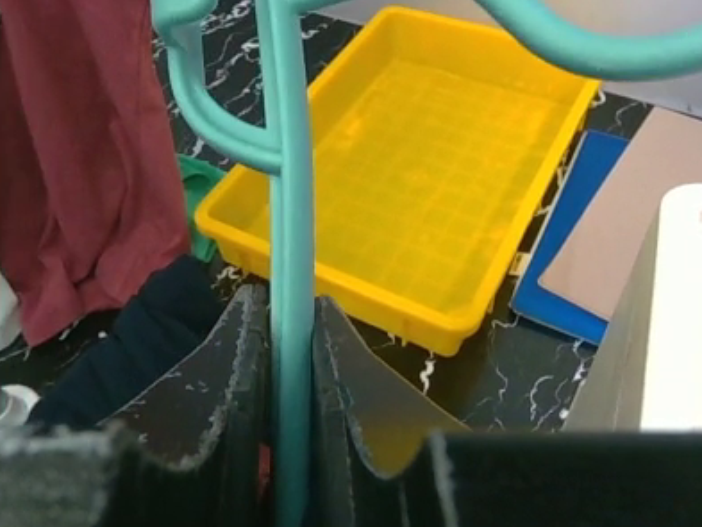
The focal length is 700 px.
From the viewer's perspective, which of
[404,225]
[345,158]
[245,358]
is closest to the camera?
[245,358]

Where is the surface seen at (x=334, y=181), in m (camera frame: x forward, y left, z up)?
(0.677, 0.016, 0.080)

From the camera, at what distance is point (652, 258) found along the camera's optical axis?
28.5 centimetres

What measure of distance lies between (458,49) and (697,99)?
0.246 metres

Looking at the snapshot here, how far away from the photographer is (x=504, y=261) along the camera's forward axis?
0.531 metres

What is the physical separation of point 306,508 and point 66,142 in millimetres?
457

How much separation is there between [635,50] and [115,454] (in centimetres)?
9.7

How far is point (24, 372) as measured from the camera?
0.553m

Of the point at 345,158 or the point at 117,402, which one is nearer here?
the point at 117,402

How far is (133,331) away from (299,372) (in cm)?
36.9

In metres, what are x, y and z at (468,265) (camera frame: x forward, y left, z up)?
(0.608, -0.099, -0.001)

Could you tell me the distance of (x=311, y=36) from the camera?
0.851 meters

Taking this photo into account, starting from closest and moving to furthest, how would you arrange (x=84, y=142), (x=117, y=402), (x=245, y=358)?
(x=245, y=358) < (x=117, y=402) < (x=84, y=142)

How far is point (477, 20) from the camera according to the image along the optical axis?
773 millimetres

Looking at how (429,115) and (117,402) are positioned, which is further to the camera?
(429,115)

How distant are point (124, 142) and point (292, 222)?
1.448 feet

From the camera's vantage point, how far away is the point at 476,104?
2.449 ft

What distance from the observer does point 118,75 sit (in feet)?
1.548

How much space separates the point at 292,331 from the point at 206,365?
0.082 feet

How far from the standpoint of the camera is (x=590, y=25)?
723 millimetres

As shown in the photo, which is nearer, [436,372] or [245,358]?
[245,358]

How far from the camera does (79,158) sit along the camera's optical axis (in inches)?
20.56

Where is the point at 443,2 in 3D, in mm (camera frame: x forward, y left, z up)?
(783, -105, 295)
